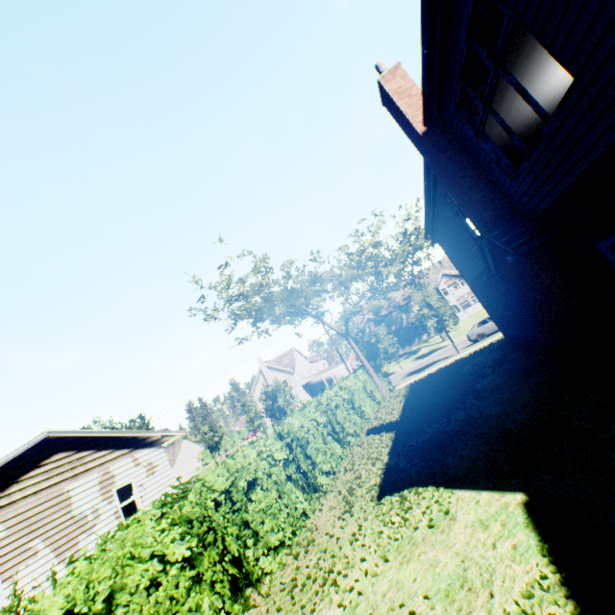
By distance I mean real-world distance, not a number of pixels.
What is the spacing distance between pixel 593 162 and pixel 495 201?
111 inches

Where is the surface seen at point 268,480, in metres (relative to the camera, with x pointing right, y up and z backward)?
(-0.97, -4.31, -7.64)

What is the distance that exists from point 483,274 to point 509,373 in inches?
160

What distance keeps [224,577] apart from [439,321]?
25888 mm

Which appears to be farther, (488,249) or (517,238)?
(488,249)

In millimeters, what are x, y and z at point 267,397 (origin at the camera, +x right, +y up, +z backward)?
(-4405, -9925, -33969)

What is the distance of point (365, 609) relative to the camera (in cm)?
412

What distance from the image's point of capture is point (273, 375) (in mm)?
60969

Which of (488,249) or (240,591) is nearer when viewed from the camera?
(240,591)

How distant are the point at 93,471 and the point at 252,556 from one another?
1097 cm

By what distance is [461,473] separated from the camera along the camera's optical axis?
6.10 meters

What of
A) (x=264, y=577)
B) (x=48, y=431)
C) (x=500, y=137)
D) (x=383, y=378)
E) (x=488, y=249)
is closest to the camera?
(x=264, y=577)

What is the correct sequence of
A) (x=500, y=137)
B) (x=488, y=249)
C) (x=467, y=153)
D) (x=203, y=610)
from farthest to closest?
(x=500, y=137) > (x=488, y=249) > (x=467, y=153) > (x=203, y=610)

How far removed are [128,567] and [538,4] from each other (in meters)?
8.95

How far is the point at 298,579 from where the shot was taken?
562 centimetres

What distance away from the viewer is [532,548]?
143 inches

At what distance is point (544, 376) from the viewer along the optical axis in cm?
828

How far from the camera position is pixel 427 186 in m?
10.6

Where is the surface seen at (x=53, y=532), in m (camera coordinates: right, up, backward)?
(-9.22, -8.18, -11.16)

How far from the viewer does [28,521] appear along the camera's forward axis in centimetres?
1078

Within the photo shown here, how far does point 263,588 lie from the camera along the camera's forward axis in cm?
596

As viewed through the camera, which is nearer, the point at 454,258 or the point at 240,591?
the point at 240,591

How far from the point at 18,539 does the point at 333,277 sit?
20.7 metres
